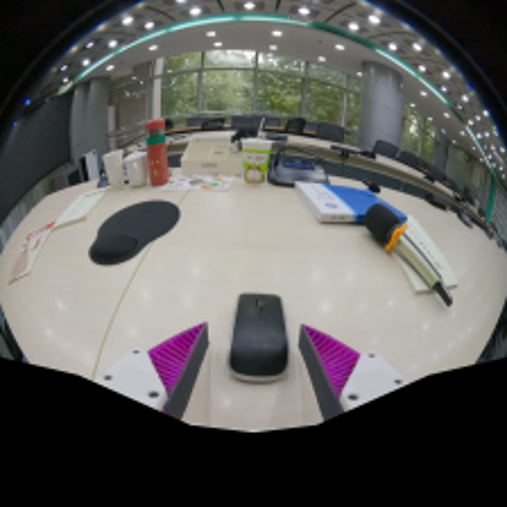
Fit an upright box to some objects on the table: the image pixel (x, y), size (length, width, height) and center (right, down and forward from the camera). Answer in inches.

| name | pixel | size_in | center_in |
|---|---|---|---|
| black electronic device | [259, 347] | [4.0, 2.1, 1.2] | [0.2, 3.4, 7.8] |

